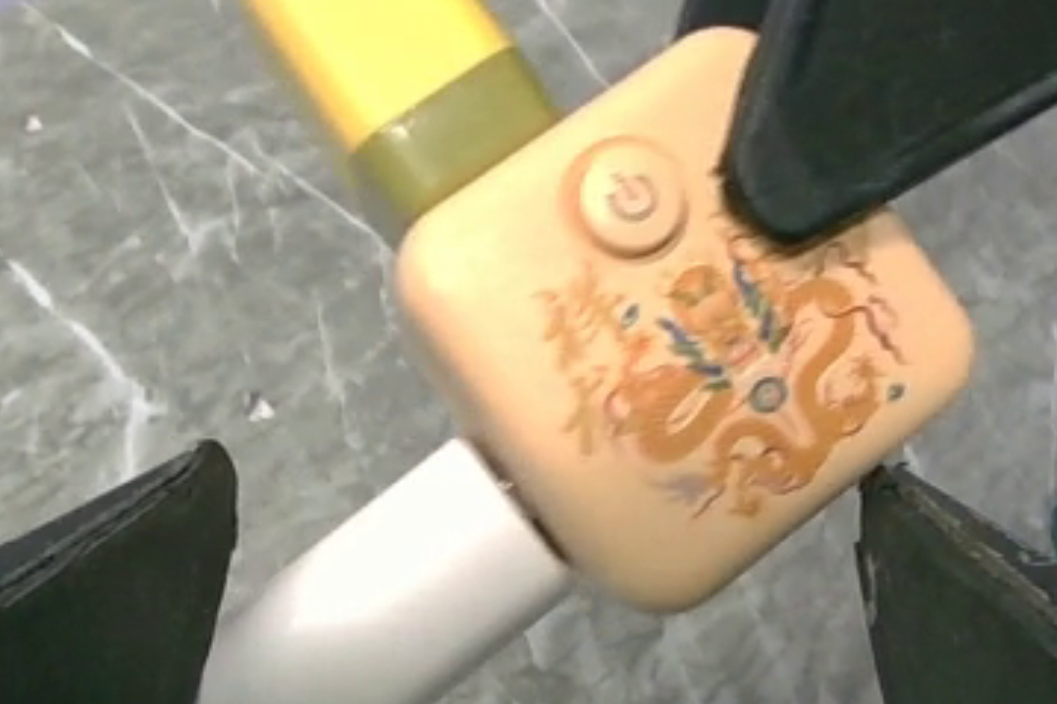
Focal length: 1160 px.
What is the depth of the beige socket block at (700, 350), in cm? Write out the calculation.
Real span ≈ 5.5 cm
Endpoints: (536, 139), (820, 504)
Span in the image = √((820 - 536)² + (504 - 139)²) = 462 px
Depth = focal length · real span / span in the image = 1160 · 5.5 / 462 = 13.8 cm
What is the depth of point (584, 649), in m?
0.347
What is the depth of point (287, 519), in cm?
37.2
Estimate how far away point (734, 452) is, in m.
0.135
